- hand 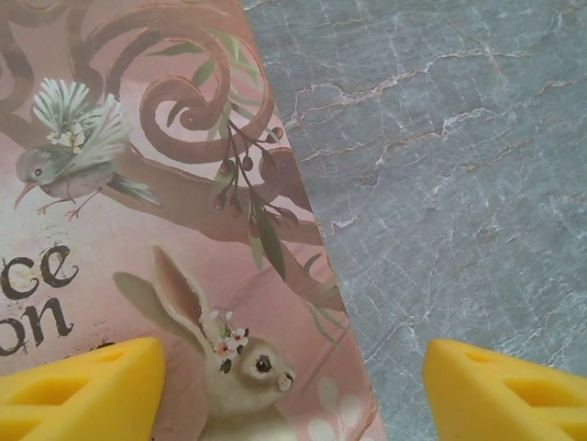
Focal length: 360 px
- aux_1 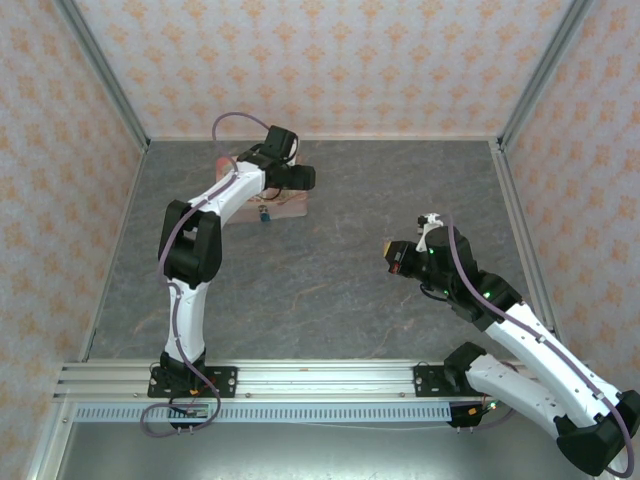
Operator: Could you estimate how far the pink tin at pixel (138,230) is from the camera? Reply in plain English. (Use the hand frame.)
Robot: The depth is 9.7 cm.
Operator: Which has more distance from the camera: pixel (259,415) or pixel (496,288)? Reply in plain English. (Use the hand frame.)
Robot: Pixel (496,288) sits farther back.
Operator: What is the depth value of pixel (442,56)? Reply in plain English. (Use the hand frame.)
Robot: It's 22.7 cm away.
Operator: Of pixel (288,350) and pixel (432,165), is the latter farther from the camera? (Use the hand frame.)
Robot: yep
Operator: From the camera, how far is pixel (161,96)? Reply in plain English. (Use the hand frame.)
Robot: 10.2 cm, roughly.
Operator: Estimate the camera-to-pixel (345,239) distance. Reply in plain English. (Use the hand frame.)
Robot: About 19.8 cm from the camera.
